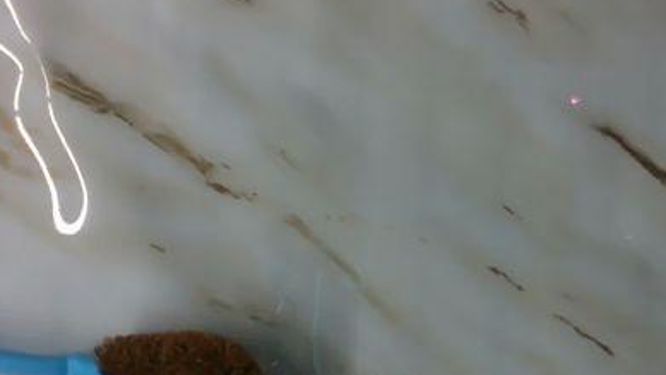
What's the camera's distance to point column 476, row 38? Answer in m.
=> 0.421
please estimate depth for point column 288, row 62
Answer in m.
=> 0.423
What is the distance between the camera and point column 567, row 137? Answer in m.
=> 0.420
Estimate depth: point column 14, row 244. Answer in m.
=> 0.426
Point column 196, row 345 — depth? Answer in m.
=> 0.388
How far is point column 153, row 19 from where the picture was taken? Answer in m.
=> 0.425
